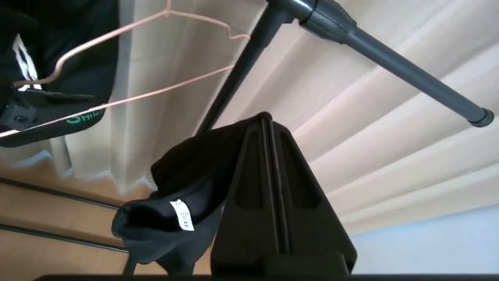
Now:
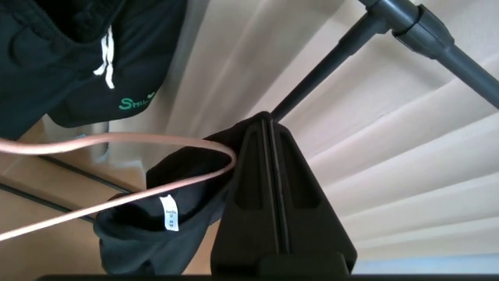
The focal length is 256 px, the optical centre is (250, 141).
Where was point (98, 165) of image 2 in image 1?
[65, 180]
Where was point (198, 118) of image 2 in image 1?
[158, 121]
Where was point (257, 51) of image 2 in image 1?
[201, 48]
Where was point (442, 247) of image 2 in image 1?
[411, 214]
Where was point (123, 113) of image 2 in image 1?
[74, 127]
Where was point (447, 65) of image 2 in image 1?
[356, 49]
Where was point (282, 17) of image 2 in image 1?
[217, 11]
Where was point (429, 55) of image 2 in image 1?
[337, 40]
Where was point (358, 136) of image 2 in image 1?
[314, 121]
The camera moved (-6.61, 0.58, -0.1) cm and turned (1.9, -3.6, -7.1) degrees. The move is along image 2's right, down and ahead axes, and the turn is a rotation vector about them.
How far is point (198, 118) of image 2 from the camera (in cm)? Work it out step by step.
Same point in image 1: (158, 121)
Lens distortion: small
With the camera's turn undone = (158, 121) rotated by (-1.9, 3.6, 7.1) degrees = (179, 120)
Disparity in x = 179 - 198 = -19 px
Pixels from centre = 179 - 250 = -71 px
Depth = (focal length * move right - pixels from centre * move ahead) / disparity = (256 * (-6.61) - (-71) * (-0.1)) / (-19) = (-1692.16 - 7.1) / (-19) = -1699.26 / (-19) = 89.4 cm
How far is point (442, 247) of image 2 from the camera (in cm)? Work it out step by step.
Same point in image 1: (411, 214)
Lens distortion: small
With the camera's turn undone = (411, 214) rotated by (-1.9, 3.6, 7.1) degrees = (425, 248)
Disparity in x = 425 - 442 = -17 px
Pixels from centre = 425 - 250 = 175 px
Depth = (focal length * move right - pixels from centre * move ahead) / disparity = (256 * (-6.61) - 175 * (-0.1)) / (-17) = (-1692.16 - (-17.5)) / (-17) = -1674.66 / (-17) = 98.5 cm
